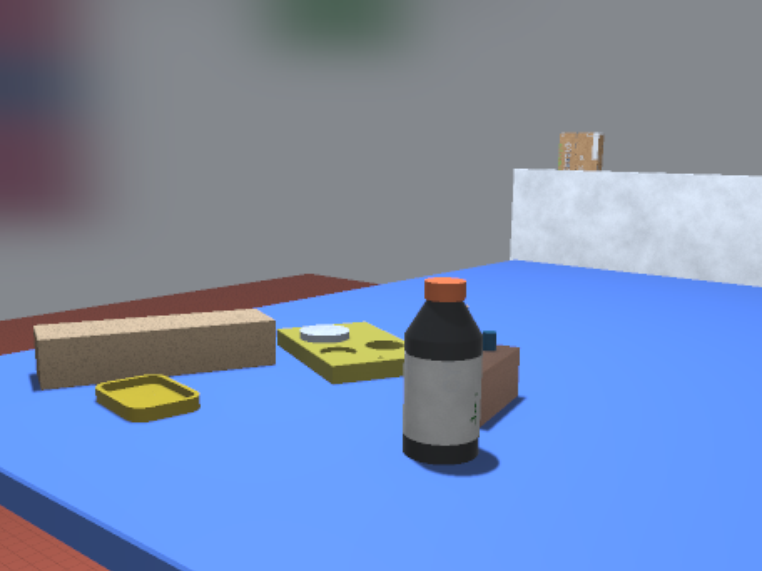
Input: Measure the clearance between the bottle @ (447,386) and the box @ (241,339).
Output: 25.3 centimeters
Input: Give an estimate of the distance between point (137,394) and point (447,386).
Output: 30.3 centimeters
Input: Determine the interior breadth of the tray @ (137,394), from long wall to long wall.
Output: 5.6 centimeters
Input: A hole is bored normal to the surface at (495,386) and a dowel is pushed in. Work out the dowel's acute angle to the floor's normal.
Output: 90°
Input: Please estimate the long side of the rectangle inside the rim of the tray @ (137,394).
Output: 8.2 centimeters
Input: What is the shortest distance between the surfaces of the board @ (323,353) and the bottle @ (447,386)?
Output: 16.2 centimeters
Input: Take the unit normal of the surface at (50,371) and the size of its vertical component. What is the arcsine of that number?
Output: 0°
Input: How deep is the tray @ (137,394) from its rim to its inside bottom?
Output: 0.8 centimeters
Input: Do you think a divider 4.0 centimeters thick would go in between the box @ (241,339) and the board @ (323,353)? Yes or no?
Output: no
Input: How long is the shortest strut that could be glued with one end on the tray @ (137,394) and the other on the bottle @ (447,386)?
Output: 19.1 centimeters
